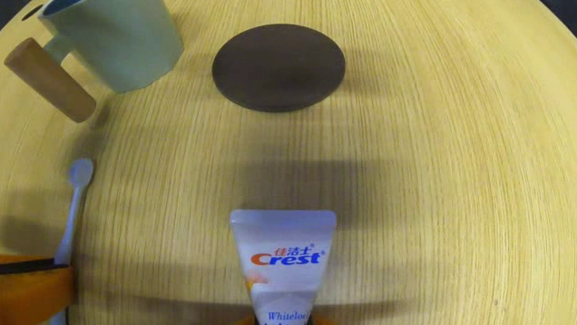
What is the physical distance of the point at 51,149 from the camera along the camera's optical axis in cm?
18.8

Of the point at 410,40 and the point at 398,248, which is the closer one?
the point at 398,248

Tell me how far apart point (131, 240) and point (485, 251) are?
0.219m

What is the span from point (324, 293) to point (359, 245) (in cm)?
3.5

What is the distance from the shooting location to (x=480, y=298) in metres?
0.136

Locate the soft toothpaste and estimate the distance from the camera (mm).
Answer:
(281,270), 121 mm

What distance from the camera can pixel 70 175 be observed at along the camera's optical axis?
0.172 m

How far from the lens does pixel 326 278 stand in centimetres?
14.3

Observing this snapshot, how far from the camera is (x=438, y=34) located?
8.72 inches

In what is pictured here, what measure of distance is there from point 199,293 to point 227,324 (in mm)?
25

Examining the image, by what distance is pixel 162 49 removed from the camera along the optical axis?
0.613 feet

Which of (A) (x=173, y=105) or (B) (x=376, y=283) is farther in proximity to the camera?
(A) (x=173, y=105)

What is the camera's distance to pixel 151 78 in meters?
0.201

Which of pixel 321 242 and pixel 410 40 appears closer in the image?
pixel 321 242

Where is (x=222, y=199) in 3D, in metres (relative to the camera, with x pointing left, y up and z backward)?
(0.037, -0.023, -0.164)

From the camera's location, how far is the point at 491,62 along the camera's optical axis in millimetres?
210

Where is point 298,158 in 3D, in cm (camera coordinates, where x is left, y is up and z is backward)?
(-0.6, 0.3, -17.4)

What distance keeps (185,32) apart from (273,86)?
0.115 meters
